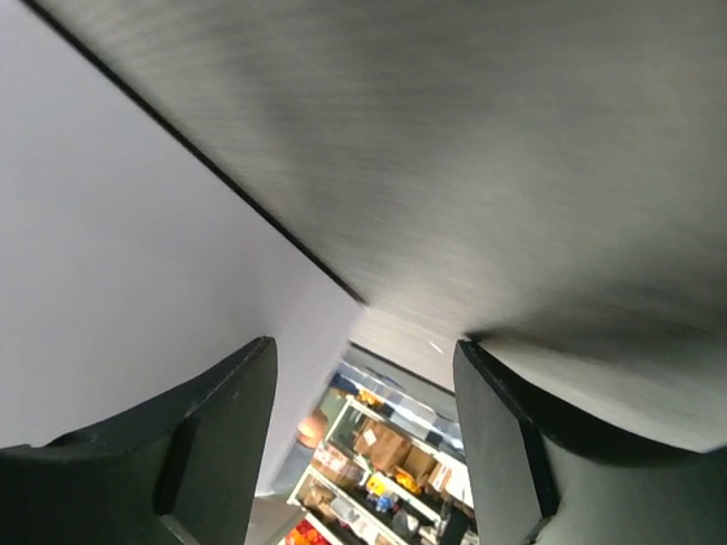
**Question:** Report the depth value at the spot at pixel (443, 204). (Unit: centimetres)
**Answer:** 7.6 cm

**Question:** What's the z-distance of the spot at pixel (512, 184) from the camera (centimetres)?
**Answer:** 6.1 cm

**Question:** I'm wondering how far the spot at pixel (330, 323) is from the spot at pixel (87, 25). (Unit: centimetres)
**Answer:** 11.4 cm

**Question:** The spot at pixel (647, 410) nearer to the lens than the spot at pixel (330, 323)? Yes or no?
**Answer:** Yes

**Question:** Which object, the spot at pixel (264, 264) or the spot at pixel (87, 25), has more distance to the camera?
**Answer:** The spot at pixel (264, 264)

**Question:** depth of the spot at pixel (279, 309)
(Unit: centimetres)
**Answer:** 16.4 cm

